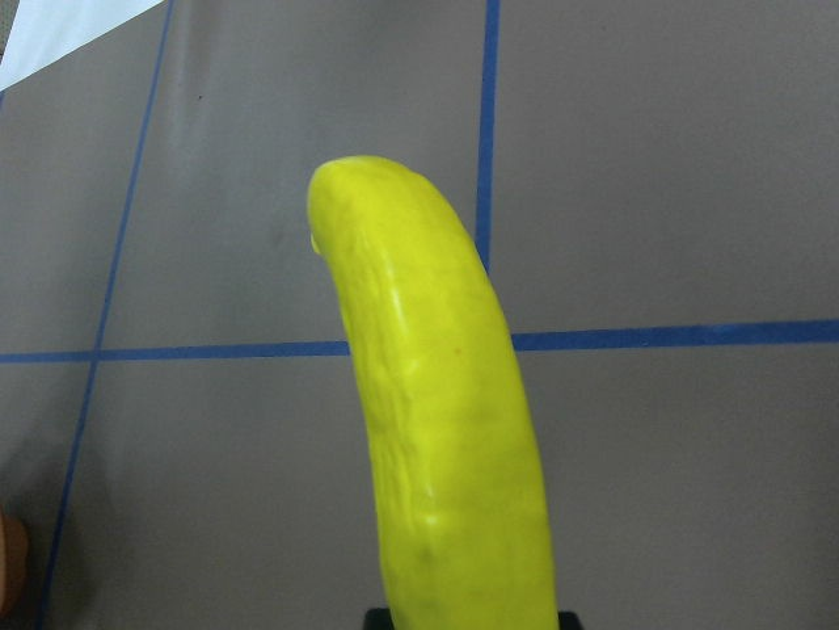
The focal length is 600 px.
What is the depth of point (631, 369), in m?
0.299
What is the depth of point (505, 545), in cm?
11.0
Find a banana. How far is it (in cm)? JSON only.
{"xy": [459, 486], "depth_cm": 11.0}
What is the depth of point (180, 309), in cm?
51.2
